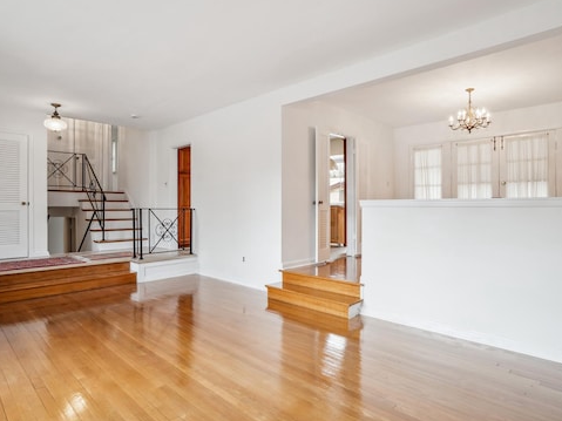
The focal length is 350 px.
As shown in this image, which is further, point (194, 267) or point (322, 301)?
point (194, 267)

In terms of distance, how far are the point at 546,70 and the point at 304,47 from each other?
3.19m

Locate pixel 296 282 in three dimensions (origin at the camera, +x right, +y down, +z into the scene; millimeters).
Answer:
(218, 993, 4909)

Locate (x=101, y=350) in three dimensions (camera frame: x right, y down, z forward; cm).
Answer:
(-161, 126, 324)

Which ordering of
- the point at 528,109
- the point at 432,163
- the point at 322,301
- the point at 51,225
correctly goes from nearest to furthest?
the point at 322,301
the point at 528,109
the point at 432,163
the point at 51,225

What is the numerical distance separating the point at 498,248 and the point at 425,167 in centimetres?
446

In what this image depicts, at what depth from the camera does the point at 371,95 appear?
5.47 m

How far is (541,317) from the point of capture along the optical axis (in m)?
3.09

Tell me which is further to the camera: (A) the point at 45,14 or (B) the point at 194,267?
(B) the point at 194,267

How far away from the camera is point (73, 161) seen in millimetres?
9206

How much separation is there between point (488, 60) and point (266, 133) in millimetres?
3009

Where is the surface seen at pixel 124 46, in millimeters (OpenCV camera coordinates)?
(-1617, -1707, 3693)

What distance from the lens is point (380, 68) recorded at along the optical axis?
3926 millimetres

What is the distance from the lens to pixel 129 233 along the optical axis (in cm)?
789

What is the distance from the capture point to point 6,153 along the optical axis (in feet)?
20.0

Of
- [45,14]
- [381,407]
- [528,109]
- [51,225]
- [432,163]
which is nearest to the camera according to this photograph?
[381,407]

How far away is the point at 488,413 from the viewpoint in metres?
2.22

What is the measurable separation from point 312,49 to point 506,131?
4.59m

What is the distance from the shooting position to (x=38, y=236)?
642cm

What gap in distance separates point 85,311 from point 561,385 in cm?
489

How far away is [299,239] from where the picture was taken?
5.53 metres

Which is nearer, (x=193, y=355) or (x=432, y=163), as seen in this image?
(x=193, y=355)

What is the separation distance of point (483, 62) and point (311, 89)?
2.09 meters
